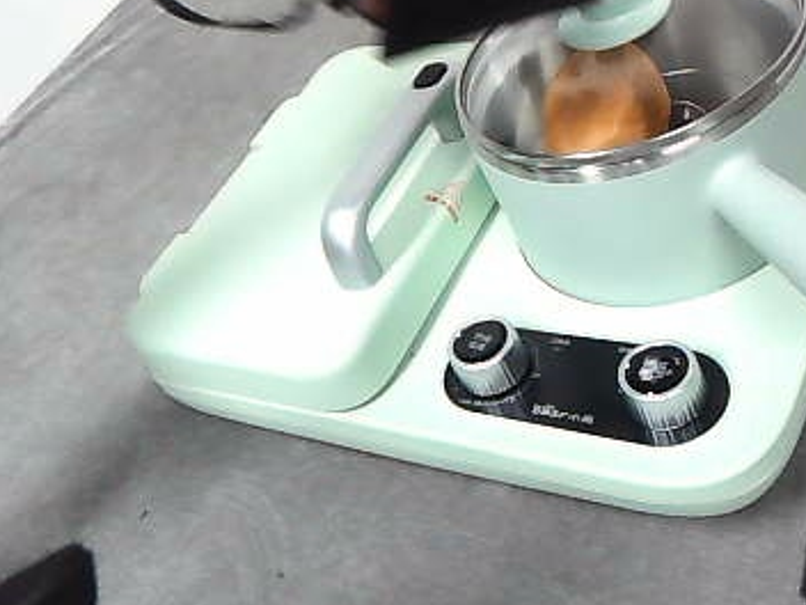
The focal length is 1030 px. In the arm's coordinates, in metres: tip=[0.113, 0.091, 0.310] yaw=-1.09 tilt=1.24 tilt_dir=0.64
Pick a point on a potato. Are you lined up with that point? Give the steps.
Potato: at (603, 99)
Where the gripper would land, going straight down: below the image
Error right in the image ≈ 0.009 m
Error up in the image ≈ 0.328 m
Image right, in the arm's axes = (cos(yaw), sin(yaw)) = (cos(-1.09), sin(-1.09)) = (0.462, -0.887)
Image up, in the arm's axes = (-sin(yaw), cos(yaw)) = (0.887, 0.462)
Move = error right · image right + error up · image up = 0.009 · (0.462, -0.887) + 0.328 · (0.887, 0.462) = (0.295, 0.144) m
New position = tip + move = (0.113, 0.091) + (0.295, 0.144) = (0.408, 0.235) m
Distance to move = √(0.295² + 0.144²) = 0.328 m
Lined up (within 0.02 m)? 0.328 ≥ 0.02, so no
